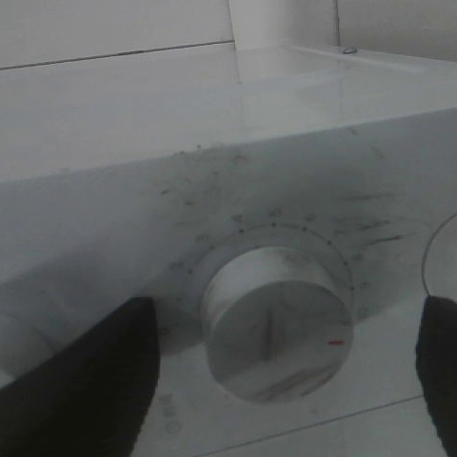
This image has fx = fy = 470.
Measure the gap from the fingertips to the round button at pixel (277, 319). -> about 1cm
